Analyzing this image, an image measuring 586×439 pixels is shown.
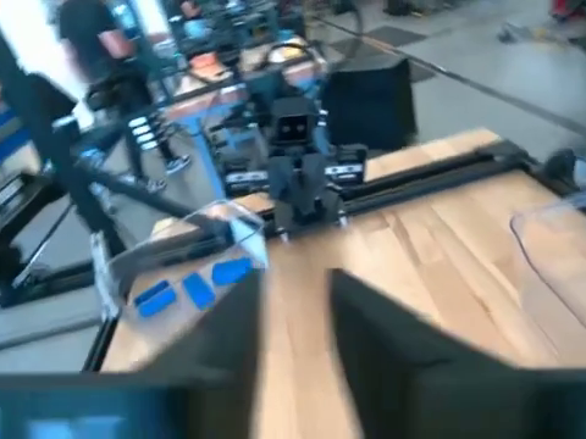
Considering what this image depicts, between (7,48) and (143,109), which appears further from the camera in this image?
(143,109)

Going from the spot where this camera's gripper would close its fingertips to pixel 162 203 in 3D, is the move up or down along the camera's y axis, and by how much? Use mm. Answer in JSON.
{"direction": "up", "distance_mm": 46}

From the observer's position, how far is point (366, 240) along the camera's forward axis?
2.121 feet

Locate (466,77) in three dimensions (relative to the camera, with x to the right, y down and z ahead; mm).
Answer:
(1510, -1245, 3543)

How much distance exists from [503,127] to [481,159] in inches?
85.86

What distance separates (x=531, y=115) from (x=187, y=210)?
2.694 metres

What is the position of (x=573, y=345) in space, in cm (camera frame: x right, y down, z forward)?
(28.4, 12.8, 42.1)

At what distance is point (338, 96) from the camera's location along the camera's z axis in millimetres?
2676

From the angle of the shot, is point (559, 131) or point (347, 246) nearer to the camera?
point (347, 246)

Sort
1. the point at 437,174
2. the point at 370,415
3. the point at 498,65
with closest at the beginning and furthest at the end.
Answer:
the point at 370,415 < the point at 437,174 < the point at 498,65

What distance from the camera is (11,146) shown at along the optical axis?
11.168 feet

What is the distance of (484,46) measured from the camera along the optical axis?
13.548 ft

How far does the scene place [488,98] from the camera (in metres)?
3.055

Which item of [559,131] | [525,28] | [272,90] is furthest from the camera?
[525,28]

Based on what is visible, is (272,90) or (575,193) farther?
(575,193)

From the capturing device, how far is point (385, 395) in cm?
7.1

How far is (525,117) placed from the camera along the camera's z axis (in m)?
2.639

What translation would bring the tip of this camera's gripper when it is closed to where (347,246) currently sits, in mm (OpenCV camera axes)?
(84, 26, 537)

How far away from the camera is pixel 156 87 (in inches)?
76.95

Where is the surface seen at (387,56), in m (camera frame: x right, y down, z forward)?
(0.618, -1.077, 2.643)

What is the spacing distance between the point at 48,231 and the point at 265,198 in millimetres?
2945

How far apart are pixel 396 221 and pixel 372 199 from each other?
0.215 feet

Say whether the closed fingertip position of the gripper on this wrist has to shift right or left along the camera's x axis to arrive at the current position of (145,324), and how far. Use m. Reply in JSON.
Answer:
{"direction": "left", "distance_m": 0.233}

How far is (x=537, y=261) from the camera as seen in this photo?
52.4 cm

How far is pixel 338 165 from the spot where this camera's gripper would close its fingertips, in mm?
424

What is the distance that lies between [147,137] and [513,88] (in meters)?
2.723

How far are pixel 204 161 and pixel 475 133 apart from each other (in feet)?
4.670
